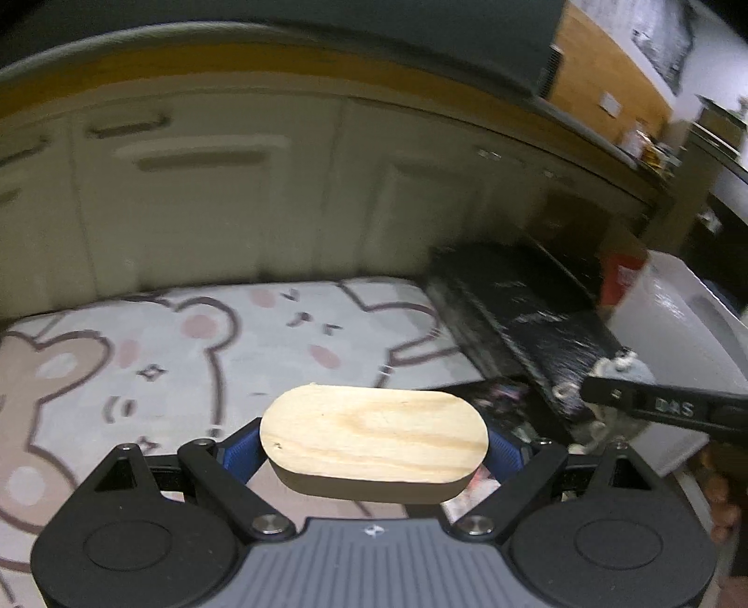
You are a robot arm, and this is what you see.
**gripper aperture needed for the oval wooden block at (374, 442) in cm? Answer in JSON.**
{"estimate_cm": 4.6}

